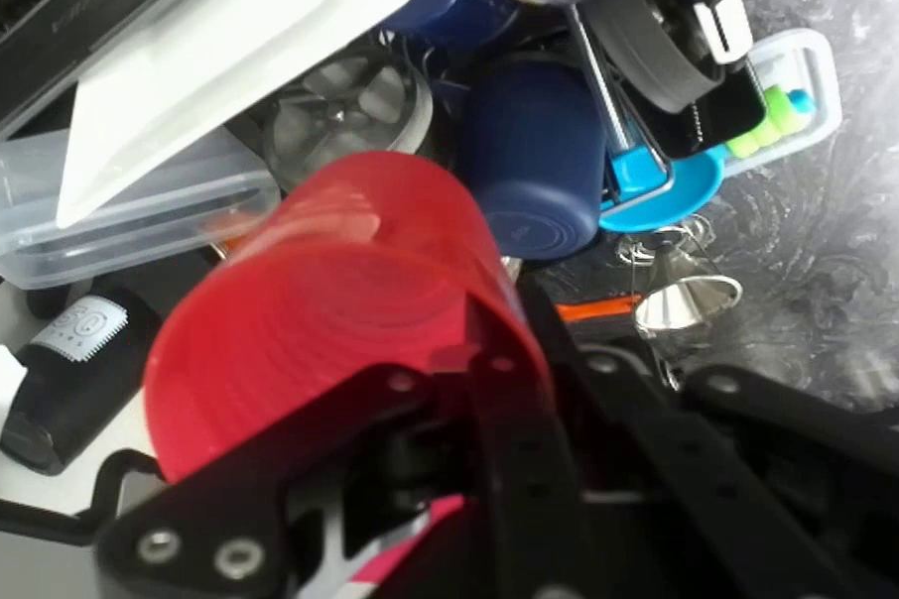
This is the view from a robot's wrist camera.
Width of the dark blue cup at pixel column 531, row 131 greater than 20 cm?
No
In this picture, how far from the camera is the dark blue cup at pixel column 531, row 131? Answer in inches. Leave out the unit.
16.6
